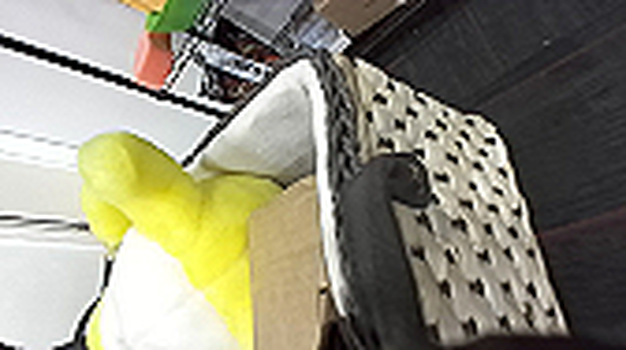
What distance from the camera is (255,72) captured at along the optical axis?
888mm
